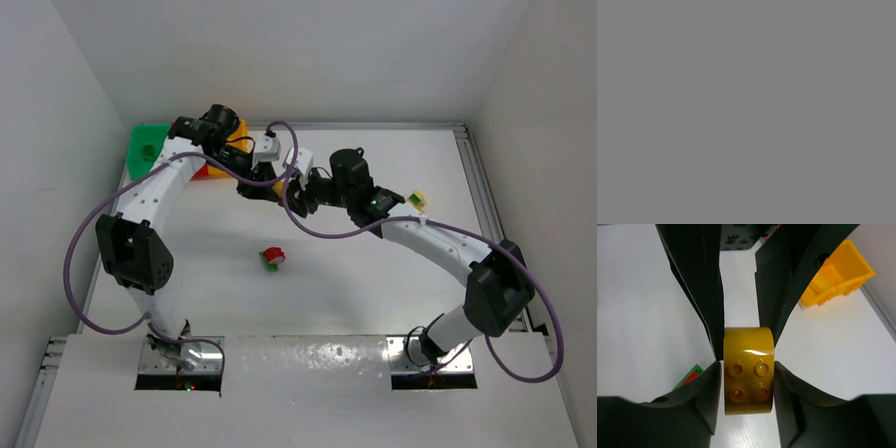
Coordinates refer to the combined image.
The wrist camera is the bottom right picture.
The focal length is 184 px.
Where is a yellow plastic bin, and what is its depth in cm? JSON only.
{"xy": [835, 276], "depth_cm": 51.3}
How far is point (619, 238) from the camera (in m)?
0.47
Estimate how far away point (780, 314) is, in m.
0.12
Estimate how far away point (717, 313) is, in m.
0.10
